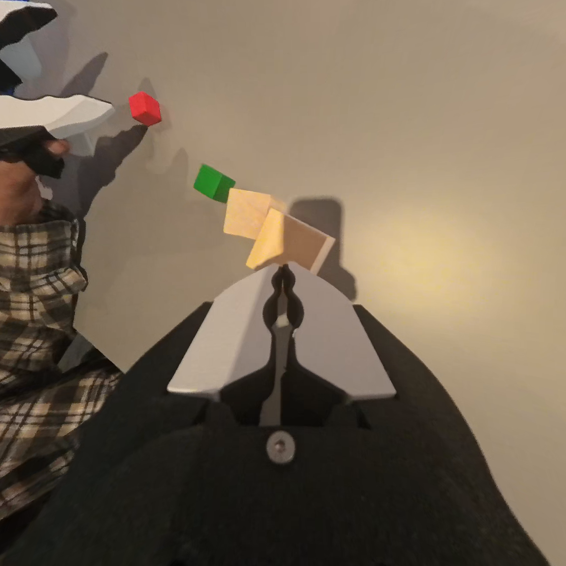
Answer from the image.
**Question:** If I drew a straight line from point [0, 202] to point [86, 80], how long would it be (mm)? Format: JSON
**Answer:** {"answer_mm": 178}

**Question:** Find the depth of point [94, 89]. Give it in mm. Format: JSON
**Answer:** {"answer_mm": 283}

**Question:** Point [380, 363] or point [211, 104], which one's closer? Format: JSON
**Answer:** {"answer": "point [380, 363]"}

